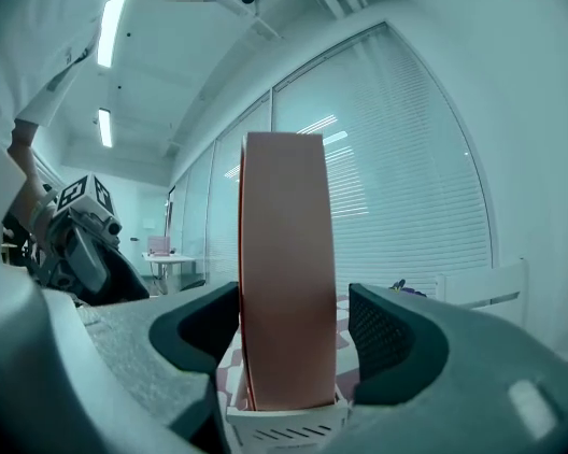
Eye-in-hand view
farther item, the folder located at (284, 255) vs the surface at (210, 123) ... surface at (210, 123)
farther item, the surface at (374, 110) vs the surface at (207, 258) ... surface at (207, 258)
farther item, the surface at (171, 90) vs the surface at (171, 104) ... surface at (171, 104)
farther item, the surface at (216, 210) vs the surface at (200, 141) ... surface at (200, 141)
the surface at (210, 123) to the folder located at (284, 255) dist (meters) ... 2.57
